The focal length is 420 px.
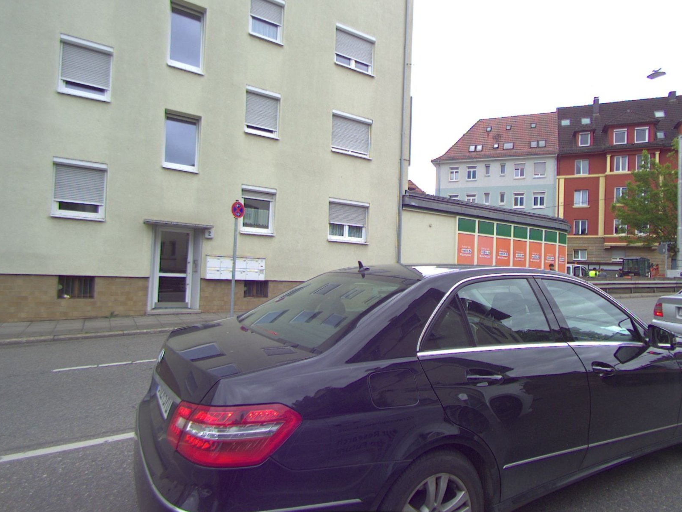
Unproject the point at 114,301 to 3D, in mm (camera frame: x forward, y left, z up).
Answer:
(11092, 5810, -1134)

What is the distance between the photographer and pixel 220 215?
12.4m

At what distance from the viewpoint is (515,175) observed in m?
49.0

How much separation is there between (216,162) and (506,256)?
13074 mm

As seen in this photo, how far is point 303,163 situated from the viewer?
1375cm

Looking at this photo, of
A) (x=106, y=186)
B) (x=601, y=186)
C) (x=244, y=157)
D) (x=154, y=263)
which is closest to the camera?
(x=106, y=186)

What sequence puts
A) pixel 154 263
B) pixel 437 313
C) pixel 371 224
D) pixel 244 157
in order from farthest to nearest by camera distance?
1. pixel 371 224
2. pixel 244 157
3. pixel 154 263
4. pixel 437 313

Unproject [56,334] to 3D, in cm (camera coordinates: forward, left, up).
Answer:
(859, 560, -149)

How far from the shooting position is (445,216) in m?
16.9

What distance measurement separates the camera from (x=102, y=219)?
1092cm

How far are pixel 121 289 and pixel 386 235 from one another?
28.2 ft

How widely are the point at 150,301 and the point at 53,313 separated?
218 cm

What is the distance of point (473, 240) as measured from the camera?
17632 millimetres

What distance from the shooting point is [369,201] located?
14990 mm

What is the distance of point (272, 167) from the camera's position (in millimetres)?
13160

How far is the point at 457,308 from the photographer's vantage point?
3.50m

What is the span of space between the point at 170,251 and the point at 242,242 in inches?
194

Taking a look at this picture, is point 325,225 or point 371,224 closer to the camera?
point 325,225

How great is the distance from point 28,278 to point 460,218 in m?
14.3

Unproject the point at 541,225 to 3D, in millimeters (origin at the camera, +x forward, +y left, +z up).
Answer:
(20031, -9803, 1405)

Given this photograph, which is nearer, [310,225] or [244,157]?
[244,157]

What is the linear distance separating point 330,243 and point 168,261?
18.0ft

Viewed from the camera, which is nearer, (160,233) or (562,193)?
(160,233)
